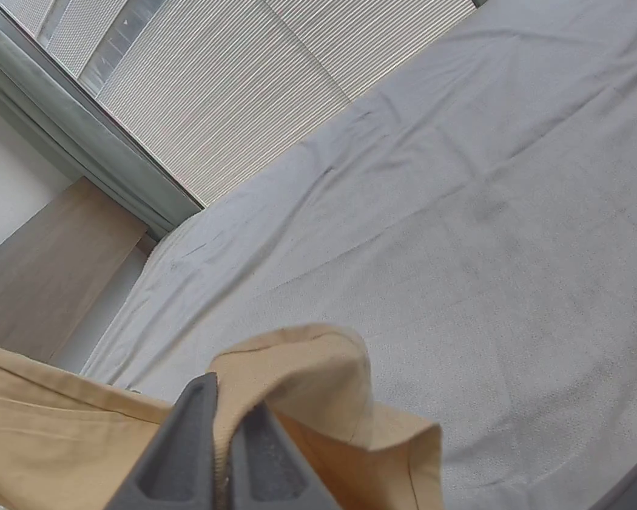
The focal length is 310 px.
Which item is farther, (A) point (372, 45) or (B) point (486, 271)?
(A) point (372, 45)

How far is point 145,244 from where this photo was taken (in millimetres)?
1306

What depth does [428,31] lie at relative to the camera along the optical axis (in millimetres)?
923

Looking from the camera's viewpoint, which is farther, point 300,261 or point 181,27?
point 181,27

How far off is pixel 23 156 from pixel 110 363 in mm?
1037

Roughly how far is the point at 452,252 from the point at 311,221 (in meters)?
0.291

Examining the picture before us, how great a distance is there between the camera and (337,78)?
3.356 feet

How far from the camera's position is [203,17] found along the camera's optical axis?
2.844ft

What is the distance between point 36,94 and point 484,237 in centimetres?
145.6

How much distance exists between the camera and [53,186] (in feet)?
3.324

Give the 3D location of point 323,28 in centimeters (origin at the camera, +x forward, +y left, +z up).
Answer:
(91.9, -5.9, 74.6)

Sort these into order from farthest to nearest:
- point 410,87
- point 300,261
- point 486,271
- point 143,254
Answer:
point 143,254, point 410,87, point 300,261, point 486,271

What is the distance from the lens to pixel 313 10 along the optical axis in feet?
2.883

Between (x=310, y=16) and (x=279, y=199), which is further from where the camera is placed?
(x=310, y=16)

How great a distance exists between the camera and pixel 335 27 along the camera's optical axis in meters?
0.916

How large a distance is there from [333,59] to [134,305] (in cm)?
107.4

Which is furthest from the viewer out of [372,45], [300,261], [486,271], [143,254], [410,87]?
[143,254]

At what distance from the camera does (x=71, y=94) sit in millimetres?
928

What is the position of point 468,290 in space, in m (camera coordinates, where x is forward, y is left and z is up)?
(0.300, -0.142, -0.035)

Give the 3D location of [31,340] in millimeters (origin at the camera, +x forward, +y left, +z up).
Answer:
(691, 845, -303)

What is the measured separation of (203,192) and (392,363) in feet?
4.017

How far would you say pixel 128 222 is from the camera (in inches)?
47.22

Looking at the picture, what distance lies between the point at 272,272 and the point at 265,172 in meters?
0.566
